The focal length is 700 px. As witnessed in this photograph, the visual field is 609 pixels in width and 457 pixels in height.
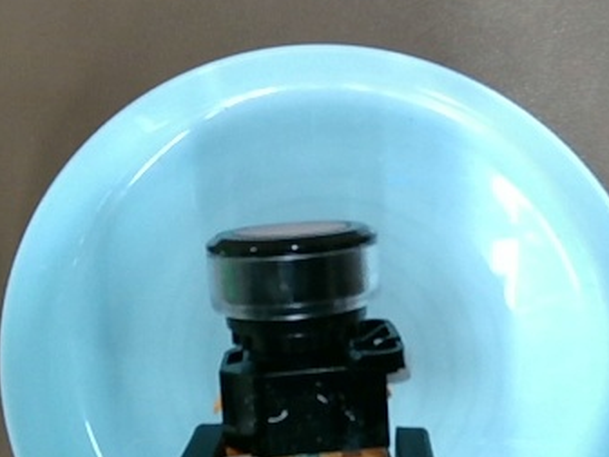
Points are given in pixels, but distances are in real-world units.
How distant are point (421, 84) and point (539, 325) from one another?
0.247 ft

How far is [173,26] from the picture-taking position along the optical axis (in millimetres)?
204

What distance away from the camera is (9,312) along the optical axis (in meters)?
0.209

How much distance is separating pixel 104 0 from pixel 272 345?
122 millimetres

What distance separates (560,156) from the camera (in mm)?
177

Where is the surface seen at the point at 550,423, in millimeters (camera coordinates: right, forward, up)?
(71, 198, -56)

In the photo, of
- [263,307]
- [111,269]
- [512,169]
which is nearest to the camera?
[263,307]

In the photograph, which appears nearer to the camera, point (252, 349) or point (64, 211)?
point (252, 349)

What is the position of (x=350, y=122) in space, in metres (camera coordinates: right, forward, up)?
(0.013, 0.195, 0.030)

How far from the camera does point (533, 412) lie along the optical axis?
19.8 centimetres

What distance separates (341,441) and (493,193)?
0.279 ft

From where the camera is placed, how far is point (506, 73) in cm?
19.1

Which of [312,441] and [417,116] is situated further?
[417,116]

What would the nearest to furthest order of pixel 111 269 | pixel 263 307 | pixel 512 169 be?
1. pixel 263 307
2. pixel 512 169
3. pixel 111 269

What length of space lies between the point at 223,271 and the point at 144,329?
8.1 cm

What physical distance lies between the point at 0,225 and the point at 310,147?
10.0 cm

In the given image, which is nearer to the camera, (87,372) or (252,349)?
(252,349)

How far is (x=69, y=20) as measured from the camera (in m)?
0.209

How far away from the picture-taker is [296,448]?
140mm

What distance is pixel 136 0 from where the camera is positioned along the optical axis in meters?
0.205

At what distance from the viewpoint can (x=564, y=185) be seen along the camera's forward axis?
181mm

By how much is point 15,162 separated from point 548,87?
15.8 centimetres

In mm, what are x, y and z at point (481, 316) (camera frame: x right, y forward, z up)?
(50, 197, -25)
